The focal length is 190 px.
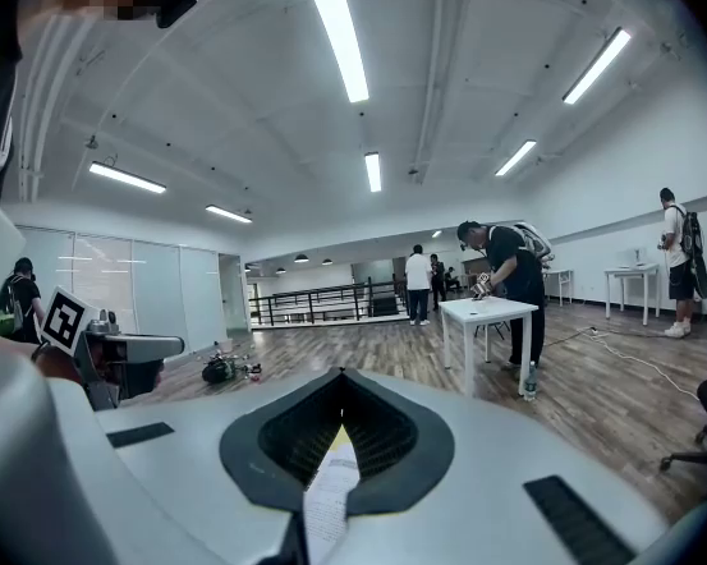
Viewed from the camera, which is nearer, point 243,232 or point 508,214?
point 508,214

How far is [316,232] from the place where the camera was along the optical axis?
497.0 cm

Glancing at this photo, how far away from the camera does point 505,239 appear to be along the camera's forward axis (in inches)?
56.66

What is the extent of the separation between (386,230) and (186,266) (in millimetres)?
4800

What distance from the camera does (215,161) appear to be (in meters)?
2.83

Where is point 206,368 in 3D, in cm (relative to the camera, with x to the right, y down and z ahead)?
(-186.8, 112.5, 199.2)

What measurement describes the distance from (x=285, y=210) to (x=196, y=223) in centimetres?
235.3

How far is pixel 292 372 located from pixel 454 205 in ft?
16.49

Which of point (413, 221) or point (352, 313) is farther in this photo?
point (352, 313)

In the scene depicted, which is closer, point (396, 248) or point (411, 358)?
point (411, 358)

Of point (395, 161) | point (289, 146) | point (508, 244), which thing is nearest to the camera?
point (508, 244)

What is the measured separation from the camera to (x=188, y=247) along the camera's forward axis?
348.7 centimetres

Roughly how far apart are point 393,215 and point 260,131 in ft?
11.24

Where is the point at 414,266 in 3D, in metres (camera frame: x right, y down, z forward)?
(1.264, -0.325, 3.899)

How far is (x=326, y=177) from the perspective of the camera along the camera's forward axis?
4.05 metres

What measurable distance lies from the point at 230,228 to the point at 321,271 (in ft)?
9.74

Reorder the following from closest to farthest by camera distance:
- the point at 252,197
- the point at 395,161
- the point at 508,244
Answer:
the point at 508,244 < the point at 395,161 < the point at 252,197

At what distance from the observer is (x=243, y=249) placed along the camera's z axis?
17.451 ft

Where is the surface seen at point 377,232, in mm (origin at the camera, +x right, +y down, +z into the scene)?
(615, -1261, 4741)

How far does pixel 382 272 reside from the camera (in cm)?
592.4

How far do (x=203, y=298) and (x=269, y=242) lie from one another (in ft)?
7.68

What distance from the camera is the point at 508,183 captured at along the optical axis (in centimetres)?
402.8

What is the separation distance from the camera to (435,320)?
13.587 ft
